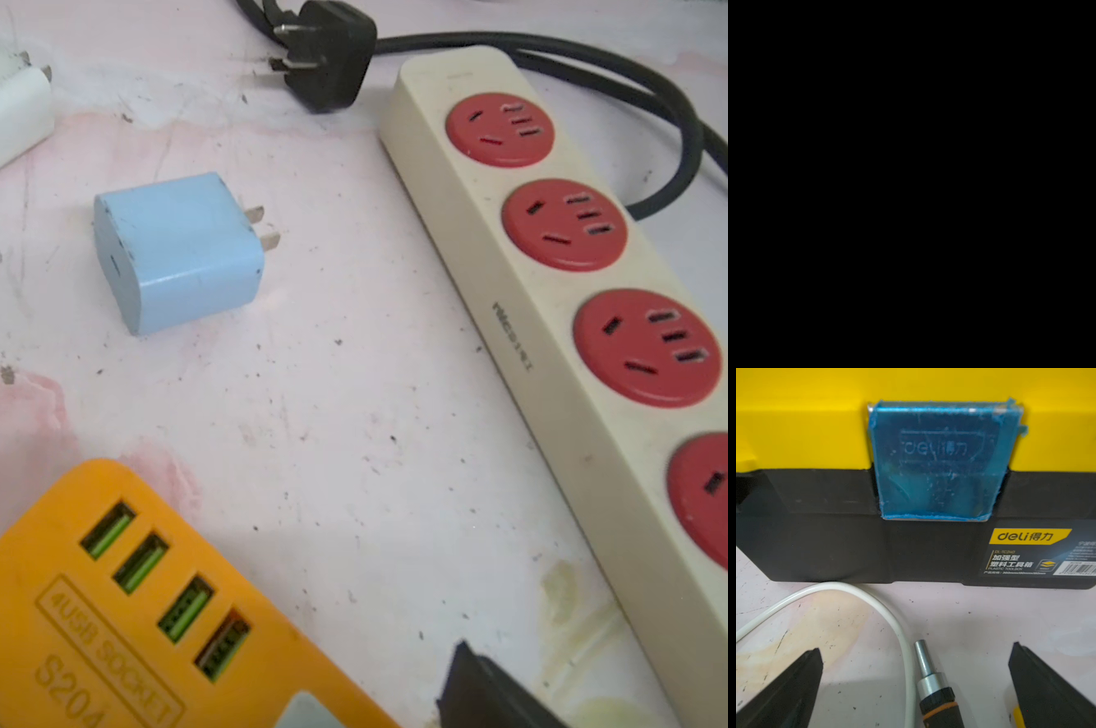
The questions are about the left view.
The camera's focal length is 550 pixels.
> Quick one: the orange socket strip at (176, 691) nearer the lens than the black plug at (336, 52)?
Yes
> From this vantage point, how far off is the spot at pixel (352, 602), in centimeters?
14.3
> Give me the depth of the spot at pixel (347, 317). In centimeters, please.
19.4
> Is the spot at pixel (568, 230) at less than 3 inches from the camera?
No
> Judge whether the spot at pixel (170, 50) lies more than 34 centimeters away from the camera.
No
